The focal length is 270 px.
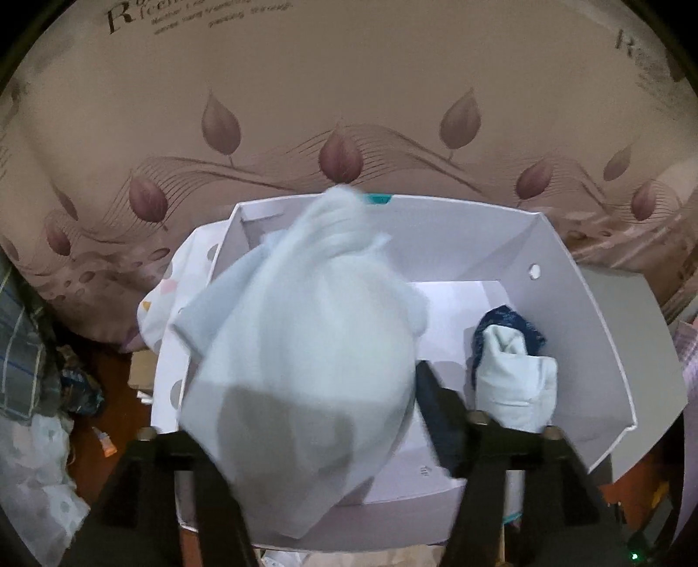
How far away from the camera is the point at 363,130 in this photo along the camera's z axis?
0.277m

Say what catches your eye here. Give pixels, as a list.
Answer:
- white box (585, 332)

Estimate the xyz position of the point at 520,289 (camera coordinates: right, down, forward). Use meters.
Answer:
(0.192, -0.009, 0.258)

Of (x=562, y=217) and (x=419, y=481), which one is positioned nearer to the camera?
(x=419, y=481)

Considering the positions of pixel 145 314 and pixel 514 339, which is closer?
pixel 514 339

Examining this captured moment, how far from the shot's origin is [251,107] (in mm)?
236

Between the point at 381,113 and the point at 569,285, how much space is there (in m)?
0.266

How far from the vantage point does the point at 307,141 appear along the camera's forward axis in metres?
0.287

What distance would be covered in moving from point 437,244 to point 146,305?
0.429m

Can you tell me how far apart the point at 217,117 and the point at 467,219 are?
299 millimetres

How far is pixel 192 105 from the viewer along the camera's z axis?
0.213 meters

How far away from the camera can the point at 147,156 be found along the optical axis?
244 mm

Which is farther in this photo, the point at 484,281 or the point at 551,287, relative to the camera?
the point at 484,281

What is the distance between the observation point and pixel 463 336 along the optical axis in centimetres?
25.3

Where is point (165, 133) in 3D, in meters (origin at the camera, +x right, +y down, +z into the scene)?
(-0.228, -0.205, 0.231)

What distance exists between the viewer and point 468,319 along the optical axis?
10.43 inches

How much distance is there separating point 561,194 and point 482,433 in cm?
44.5

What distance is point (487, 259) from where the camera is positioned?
26.6 centimetres
